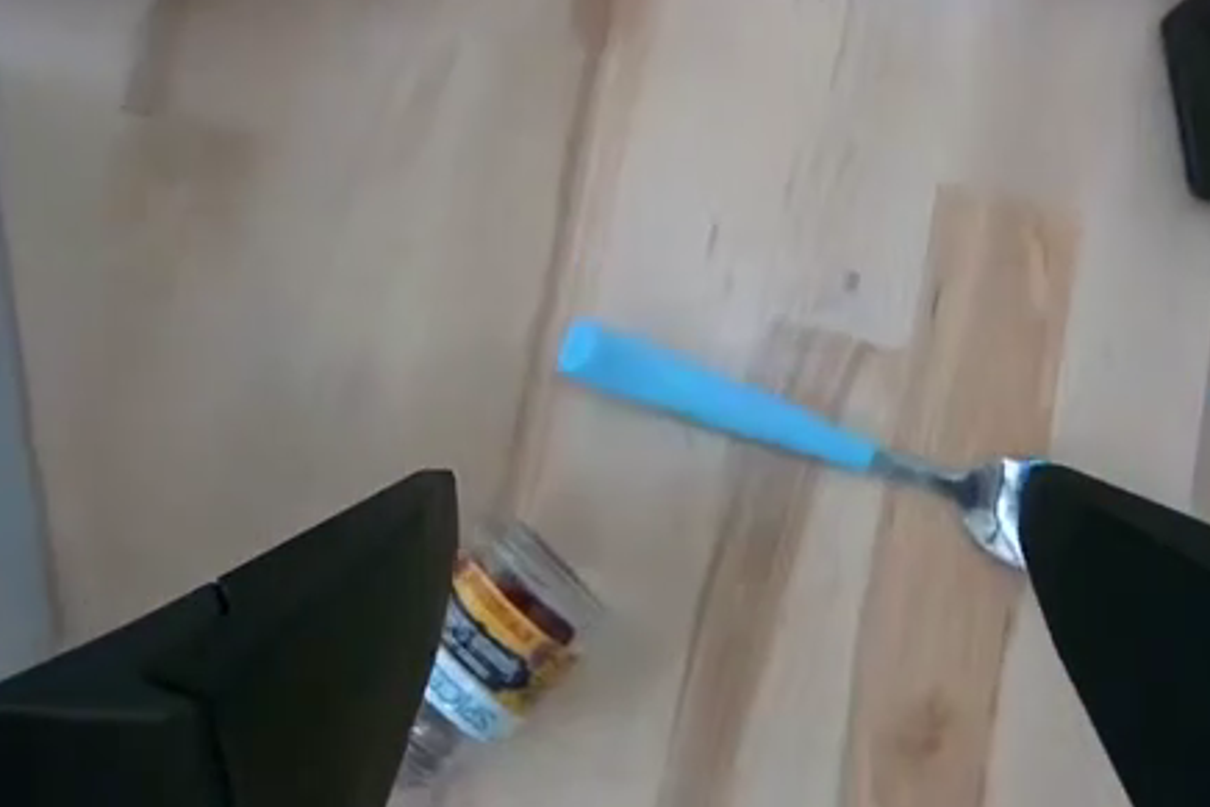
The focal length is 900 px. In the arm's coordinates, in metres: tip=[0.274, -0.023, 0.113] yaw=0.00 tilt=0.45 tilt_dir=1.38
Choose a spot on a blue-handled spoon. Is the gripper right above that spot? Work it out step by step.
Blue-handled spoon: pixel (734, 417)
Going straight down, the gripper lands at: (654, 465)
Offset right in the picture: about 0.020 m
Offset up in the picture: about 0.013 m
Picture right, in the arm's axes = (cos(yaw), sin(yaw)) = (cos(0.00), sin(0.00)) = (1.000, 0.000)
Picture up, in the arm's axes = (-sin(yaw), cos(yaw)) = (0.000, 1.000)
Move = offset right * picture right + offset up * picture up = 0.020 * (1.000, 0.000) + 0.013 * (0.000, 1.000) = (0.020, 0.013) m
New position = tip + move = (0.274, -0.023) + (0.020, 0.013) = (0.294, -0.010) m
Distance to move = sqrt(0.020^2 + 0.013^2) = 0.024 m
Lined up (within 0.02 m)? 0.024 >= 0.02, so no
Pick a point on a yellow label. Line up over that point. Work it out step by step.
Yellow label: pixel (492, 644)
Going straight down, the gripper lands at: (654, 465)
Offset right in the picture: about -0.038 m
Offset up in the picture: about -0.037 m
Picture right, in the arm's axes = (cos(yaw), sin(yaw)) = (cos(0.00), sin(0.00)) = (1.000, 0.000)
Picture up, in the arm's axes = (-sin(yaw), cos(yaw)) = (0.000, 1.000)
Move = offset right * picture right + offset up * picture up = -0.038 * (1.000, 0.000) + (-0.037) * (0.000, 1.000) = (-0.038, -0.037) m
New position = tip + move = (0.274, -0.023) + (-0.038, -0.037) = (0.236, -0.060) m
Distance to move = sqrt((-0.038)^2 + (-0.037)^2) = 0.053 m
Lined up to begin with (within 0.02 m)? 0.053 >= 0.02, so no
